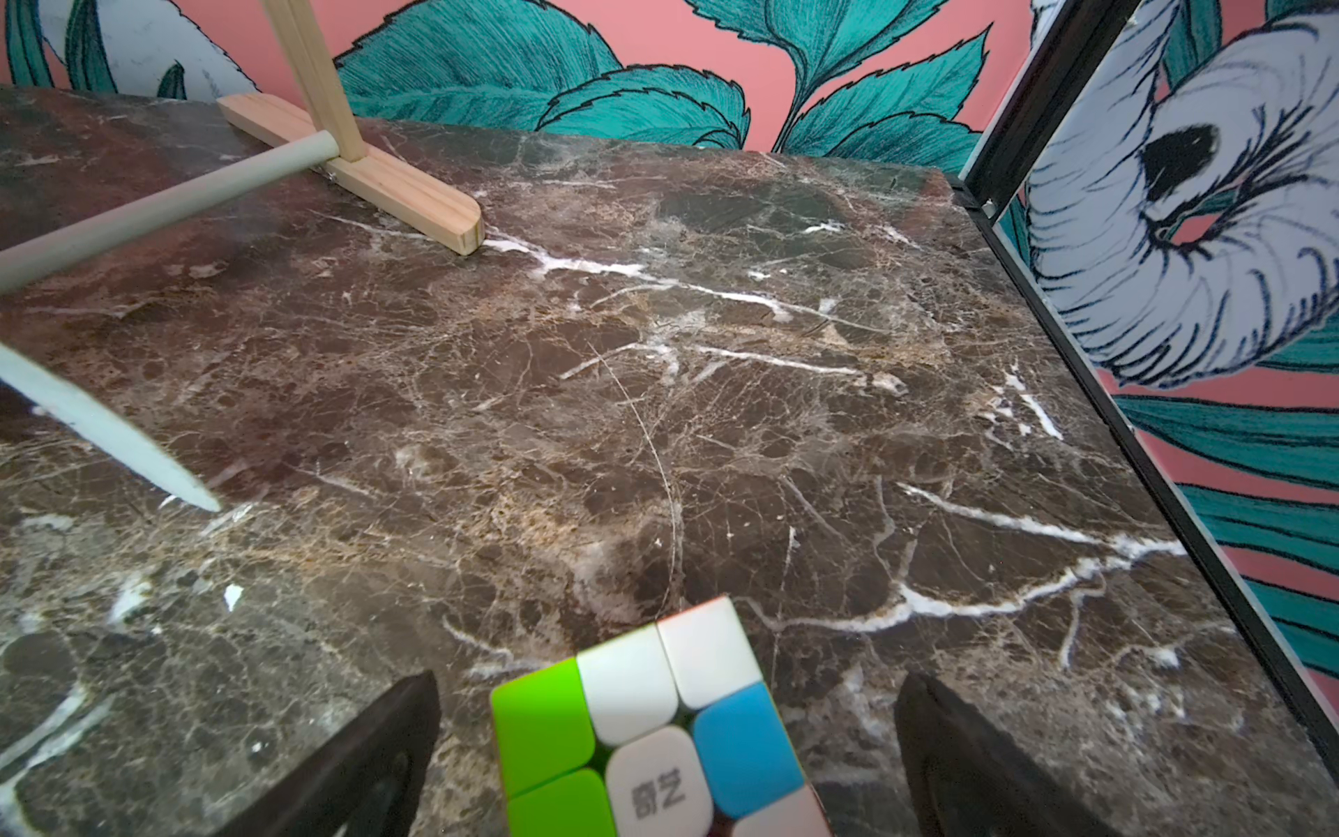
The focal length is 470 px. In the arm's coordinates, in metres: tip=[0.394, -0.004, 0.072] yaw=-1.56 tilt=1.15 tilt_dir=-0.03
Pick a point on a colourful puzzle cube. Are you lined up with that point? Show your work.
Colourful puzzle cube: at (653, 730)
Going straight down, the gripper lands at: (665, 700)
Offset right in the image ~ -0.003 m
Offset up in the image ~ -0.005 m
Image right, in the arm's axes = (cos(yaw), sin(yaw)) = (cos(-1.56), sin(-1.56)) = (0.011, -1.000)
Image up, in the arm's axes = (-sin(yaw), cos(yaw)) = (1.000, 0.011)
Move = offset right * image right + offset up * image up = -0.003 * (0.011, -1.000) + (-0.005) * (1.000, 0.011) = (-0.005, 0.003) m
Goal = tip + move = (0.394, -0.004) + (-0.005, 0.003) = (0.389, -0.001) m
Length of the move = sqrt((-0.005)**2 + 0.003**2) = 0.006 m
Lined up (within 0.02 m)? 0.006 < 0.02, so yes
